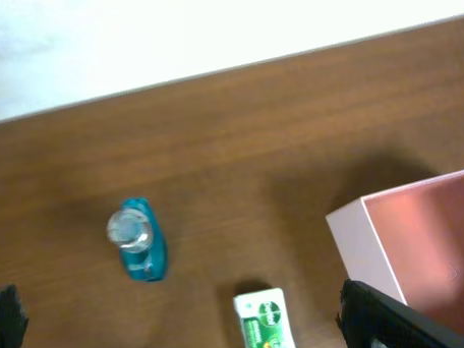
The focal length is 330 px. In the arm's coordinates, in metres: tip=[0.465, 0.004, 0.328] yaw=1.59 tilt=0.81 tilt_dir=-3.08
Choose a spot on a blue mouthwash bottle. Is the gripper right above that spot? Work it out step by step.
Blue mouthwash bottle: at (133, 228)
Going straight down, the gripper lands at: (194, 305)
Gap right in the image ~ -0.046 m
Gap up in the image ~ 0.056 m
Image right, in the arm's axes = (cos(yaw), sin(yaw)) = (cos(1.59), sin(1.59)) = (-0.019, 1.000)
Image up, in the arm's axes = (-sin(yaw), cos(yaw)) = (-1.000, -0.019)
Move = gap right * image right + gap up * image up = -0.046 * (-0.019, 1.000) + 0.056 * (-1.000, -0.019) = (-0.055, -0.047) m
Goal = tip + move = (0.465, 0.004) + (-0.055, -0.047) = (0.410, -0.043) m
Length of the move = sqrt((-0.055)**2 + (-0.047)**2) = 0.072 m
Lined up (within 0.02 m)? 0.072 >= 0.02, so no
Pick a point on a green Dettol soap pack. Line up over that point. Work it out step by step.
Green Dettol soap pack: at (259, 305)
Going straight down, the gripper lands at: (194, 305)
Gap right in the image ~ 0.075 m
Gap up in the image ~ 0.001 m
Image right, in the arm's axes = (cos(yaw), sin(yaw)) = (cos(1.59), sin(1.59)) = (-0.019, 1.000)
Image up, in the arm's axes = (-sin(yaw), cos(yaw)) = (-1.000, -0.019)
Move = gap right * image right + gap up * image up = 0.075 * (-0.019, 1.000) + 0.001 * (-1.000, -0.019) = (-0.002, 0.075) m
Goal = tip + move = (0.465, 0.004) + (-0.002, 0.075) = (0.463, 0.079) m
Length of the move = sqrt((-0.002)**2 + 0.075**2) = 0.075 m
Lined up already (within 0.02 m)? 0.075 >= 0.02, so no
